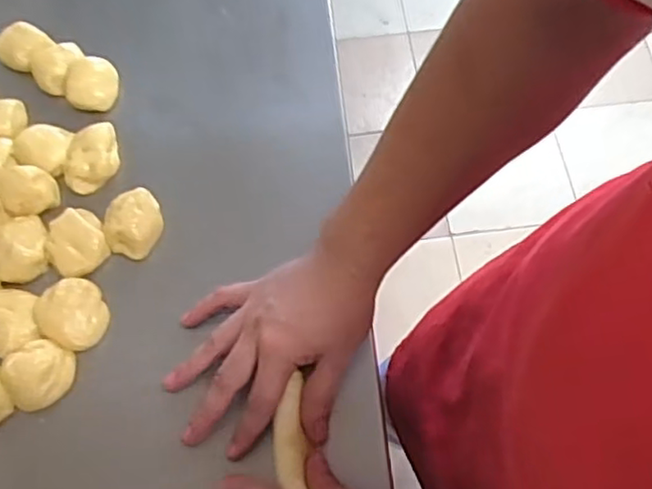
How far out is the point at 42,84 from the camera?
23.95 inches

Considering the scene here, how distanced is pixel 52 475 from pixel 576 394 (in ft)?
1.278

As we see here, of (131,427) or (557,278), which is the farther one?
(131,427)

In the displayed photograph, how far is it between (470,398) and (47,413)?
1.060 ft

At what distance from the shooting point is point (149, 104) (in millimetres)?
619

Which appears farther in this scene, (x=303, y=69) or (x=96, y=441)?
(x=303, y=69)

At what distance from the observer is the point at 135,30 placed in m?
0.657

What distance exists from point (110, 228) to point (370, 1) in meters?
1.613

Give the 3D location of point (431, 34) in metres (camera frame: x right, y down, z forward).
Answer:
(0.300, -0.594, 1.825)

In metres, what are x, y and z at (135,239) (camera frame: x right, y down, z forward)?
(-0.157, -0.004, 0.532)

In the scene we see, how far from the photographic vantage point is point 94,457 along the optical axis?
49.1cm

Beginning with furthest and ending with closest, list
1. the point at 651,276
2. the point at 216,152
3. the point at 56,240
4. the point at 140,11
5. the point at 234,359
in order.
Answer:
the point at 140,11 > the point at 216,152 > the point at 56,240 > the point at 234,359 > the point at 651,276

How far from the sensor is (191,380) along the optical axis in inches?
19.41

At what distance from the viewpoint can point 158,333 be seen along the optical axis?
51.9cm

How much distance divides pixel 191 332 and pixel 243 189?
137mm

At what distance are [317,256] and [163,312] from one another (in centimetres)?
15.3

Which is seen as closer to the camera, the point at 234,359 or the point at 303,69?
the point at 234,359

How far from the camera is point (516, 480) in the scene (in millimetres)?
371

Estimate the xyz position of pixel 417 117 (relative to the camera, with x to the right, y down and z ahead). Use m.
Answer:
(0.055, -0.077, 0.391)

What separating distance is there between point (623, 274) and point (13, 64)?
595 mm

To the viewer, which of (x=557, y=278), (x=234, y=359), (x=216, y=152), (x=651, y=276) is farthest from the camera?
(x=216, y=152)

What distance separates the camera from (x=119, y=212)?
0.539 m

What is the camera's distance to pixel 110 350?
20.24 inches
